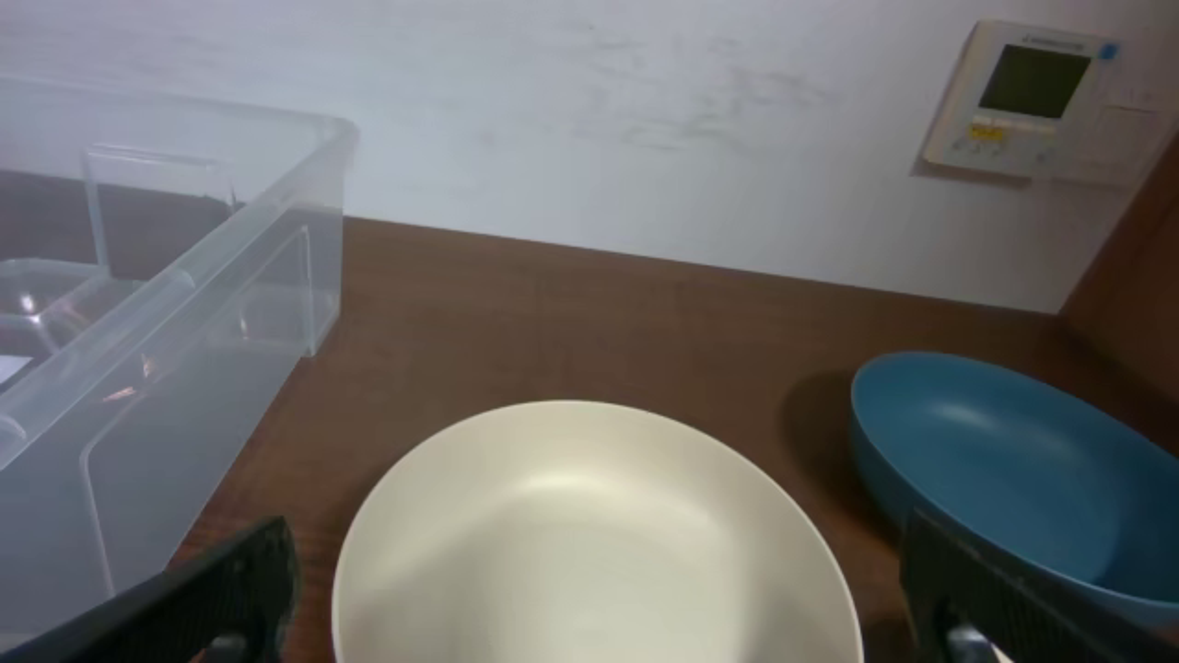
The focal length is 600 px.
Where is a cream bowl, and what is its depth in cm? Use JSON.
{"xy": [590, 542], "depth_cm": 30.4}
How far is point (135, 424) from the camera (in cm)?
21.2
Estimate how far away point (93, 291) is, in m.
0.424
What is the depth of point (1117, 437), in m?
0.380
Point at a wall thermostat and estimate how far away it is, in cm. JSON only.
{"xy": [1036, 102], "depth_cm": 55.4}
